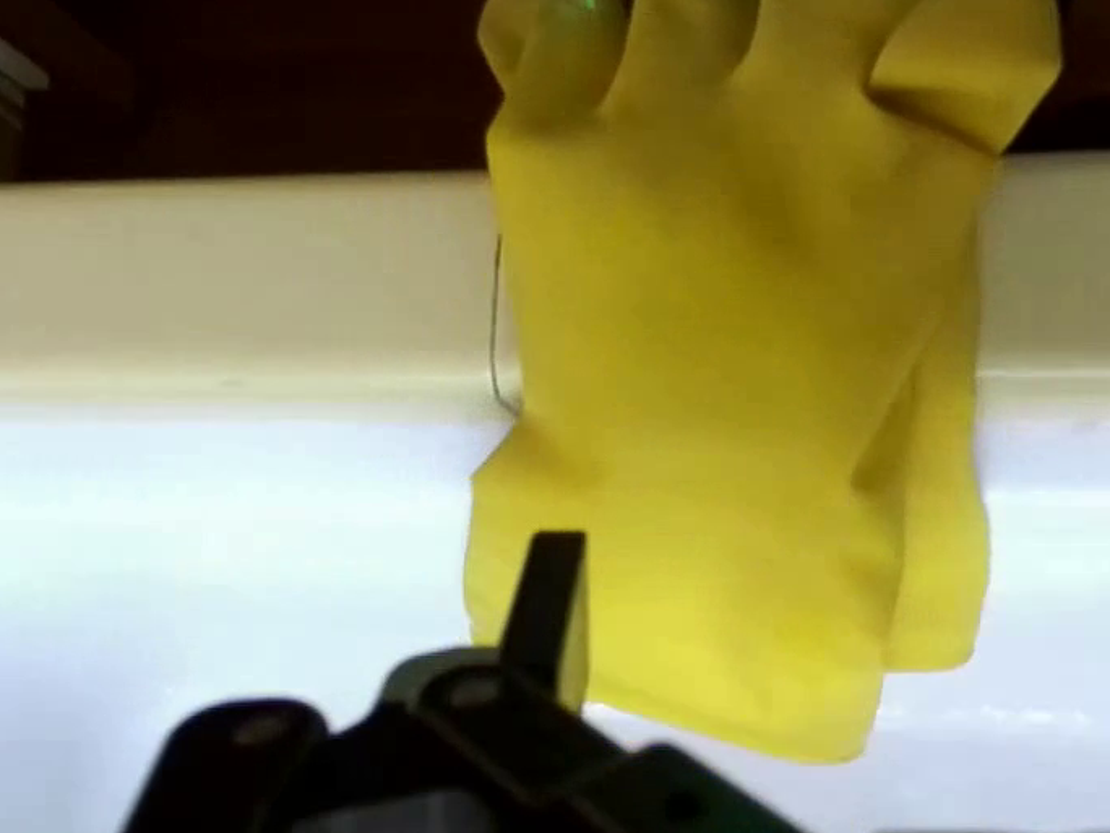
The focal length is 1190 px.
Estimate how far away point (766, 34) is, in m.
0.231
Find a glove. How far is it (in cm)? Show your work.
Position in the image: (744, 143)
Endpoints: (512, 294), (975, 360)
Size in pixels = sqrt((975 - 512)**2 + (360 - 294)**2) = 468 px
Physical size ~ 9.6 cm
Distance = focal length * physical size / size in pixels = 1190 * 9.6 / 468 = 24.4 cm
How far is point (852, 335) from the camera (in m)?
0.228
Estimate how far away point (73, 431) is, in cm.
29.8
